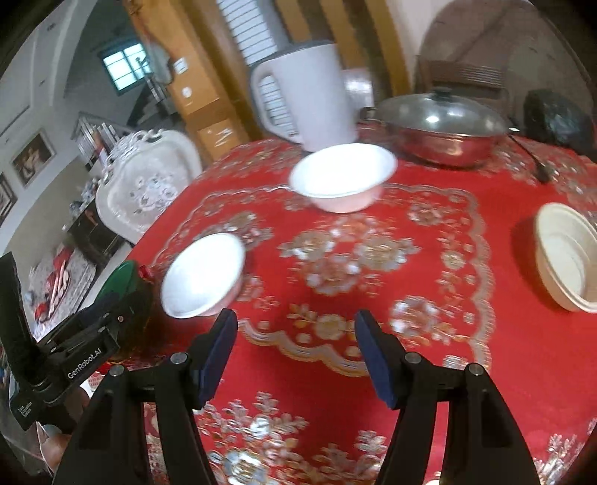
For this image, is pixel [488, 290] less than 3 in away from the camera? no
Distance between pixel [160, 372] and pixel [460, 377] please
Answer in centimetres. Somewhere around 11.2 cm.
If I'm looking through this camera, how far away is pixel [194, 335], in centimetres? Roughly 26.4 cm from the viewpoint.
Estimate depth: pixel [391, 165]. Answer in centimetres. Somewhere near 27.1 cm.
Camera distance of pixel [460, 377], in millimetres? Maybe 62 mm.
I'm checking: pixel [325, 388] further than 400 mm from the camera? no
